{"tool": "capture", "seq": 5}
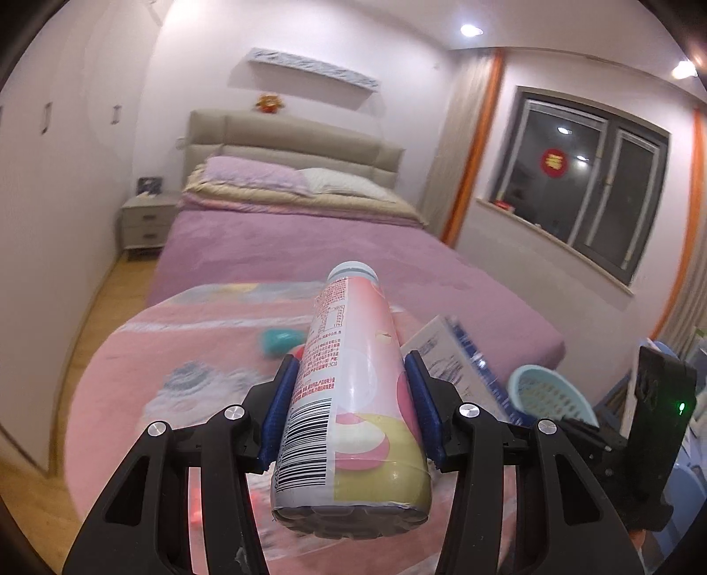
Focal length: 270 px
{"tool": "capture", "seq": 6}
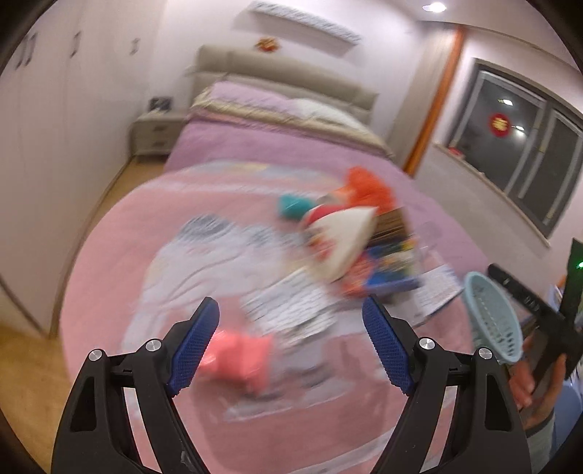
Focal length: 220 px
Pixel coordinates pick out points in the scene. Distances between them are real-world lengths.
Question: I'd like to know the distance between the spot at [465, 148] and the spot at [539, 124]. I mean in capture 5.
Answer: 2.6 feet

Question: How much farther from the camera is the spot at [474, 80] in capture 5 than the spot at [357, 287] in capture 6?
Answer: 5.4 feet

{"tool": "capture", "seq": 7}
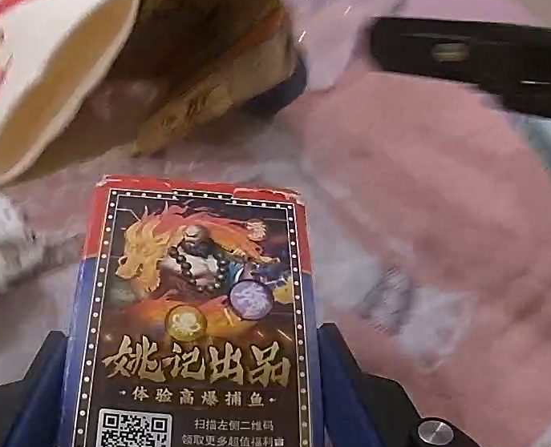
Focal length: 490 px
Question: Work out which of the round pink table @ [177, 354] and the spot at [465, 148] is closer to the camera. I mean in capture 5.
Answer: The round pink table @ [177, 354]

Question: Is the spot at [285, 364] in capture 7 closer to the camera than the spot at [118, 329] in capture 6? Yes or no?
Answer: Yes

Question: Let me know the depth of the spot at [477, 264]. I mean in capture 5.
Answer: 7.6 feet

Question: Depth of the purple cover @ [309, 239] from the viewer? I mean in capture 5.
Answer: 4.1 feet

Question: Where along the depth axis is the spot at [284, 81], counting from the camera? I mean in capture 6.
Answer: 5.6 feet

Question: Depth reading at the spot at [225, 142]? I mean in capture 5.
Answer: 5.4 feet

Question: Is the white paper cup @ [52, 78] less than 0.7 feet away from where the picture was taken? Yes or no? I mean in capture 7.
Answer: Yes

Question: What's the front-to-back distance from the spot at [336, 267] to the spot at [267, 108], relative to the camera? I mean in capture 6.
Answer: 3.8 feet

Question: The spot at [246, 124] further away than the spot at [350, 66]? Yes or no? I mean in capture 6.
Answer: No

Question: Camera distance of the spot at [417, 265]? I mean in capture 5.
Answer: 4.3 feet

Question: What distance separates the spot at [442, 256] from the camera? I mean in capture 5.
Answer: 5.2 feet

